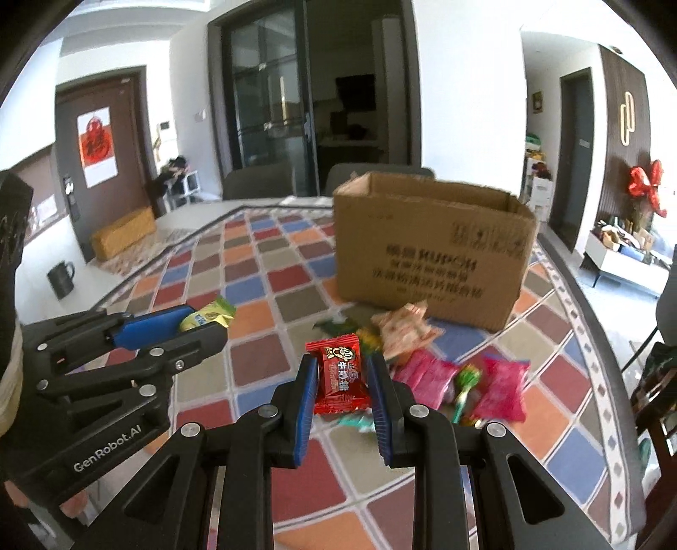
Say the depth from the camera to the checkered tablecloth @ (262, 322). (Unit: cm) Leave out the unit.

34.0

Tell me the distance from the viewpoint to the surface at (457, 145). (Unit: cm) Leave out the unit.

117.3

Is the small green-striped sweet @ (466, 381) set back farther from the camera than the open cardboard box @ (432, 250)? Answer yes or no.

No

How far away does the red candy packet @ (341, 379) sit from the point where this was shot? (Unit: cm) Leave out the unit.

11.5

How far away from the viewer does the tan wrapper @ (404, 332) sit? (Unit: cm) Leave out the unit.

25.6

